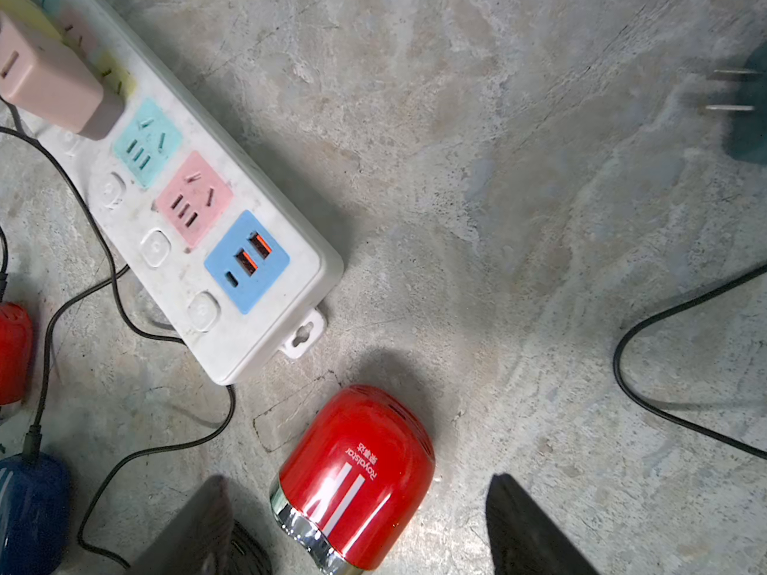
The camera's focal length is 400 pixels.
<question>If the robot picked up the white power strip, which horizontal direction would it need to carry it to reach the red shaver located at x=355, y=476?</question>
<answer>Right.</answer>
<question>The red shaver wider than 3cm? Return a boolean.</question>
<answer>True</answer>
<question>On the screen, to get to the red shaver, which vertical direction does the white power strip need to take?</question>
<answer>Down.</answer>
